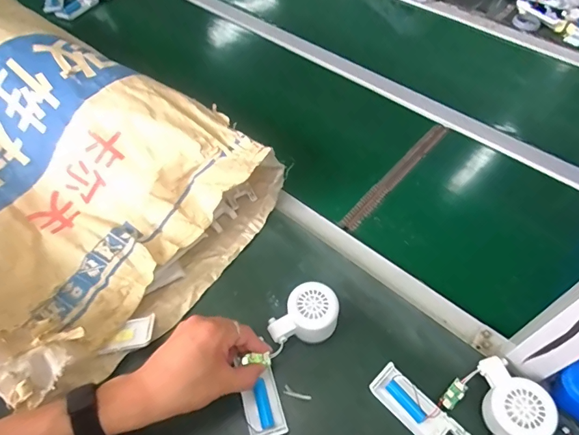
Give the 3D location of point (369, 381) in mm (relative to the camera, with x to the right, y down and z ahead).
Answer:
(89, 183, 461)

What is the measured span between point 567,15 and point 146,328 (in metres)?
1.127

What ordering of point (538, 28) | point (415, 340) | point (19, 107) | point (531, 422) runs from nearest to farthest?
point (531, 422), point (415, 340), point (19, 107), point (538, 28)

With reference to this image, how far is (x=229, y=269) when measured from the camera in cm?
55.6

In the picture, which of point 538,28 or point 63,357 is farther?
point 538,28

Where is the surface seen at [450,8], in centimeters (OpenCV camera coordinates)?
(39.9, -51.8, 101.8)

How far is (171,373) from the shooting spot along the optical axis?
376mm

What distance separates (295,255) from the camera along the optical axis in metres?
0.568

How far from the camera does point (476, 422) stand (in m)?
0.433

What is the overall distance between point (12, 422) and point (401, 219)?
0.498 m

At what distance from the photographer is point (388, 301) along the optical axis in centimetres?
51.8

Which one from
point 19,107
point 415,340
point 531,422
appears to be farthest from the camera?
point 19,107

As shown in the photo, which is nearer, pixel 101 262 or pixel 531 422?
pixel 531 422

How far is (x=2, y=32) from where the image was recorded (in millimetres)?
589

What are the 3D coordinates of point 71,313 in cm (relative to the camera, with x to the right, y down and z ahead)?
(-26.2, 11.5, 49.4)

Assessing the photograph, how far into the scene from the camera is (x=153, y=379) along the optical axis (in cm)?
37.4

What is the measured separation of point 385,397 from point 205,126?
39.6cm

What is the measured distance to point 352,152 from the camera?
1.573 metres

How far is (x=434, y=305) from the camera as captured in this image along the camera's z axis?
520mm

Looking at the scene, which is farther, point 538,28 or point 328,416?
point 538,28

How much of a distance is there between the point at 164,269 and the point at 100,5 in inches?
35.58

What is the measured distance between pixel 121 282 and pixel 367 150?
1.225 m

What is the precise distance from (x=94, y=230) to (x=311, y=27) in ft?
4.370
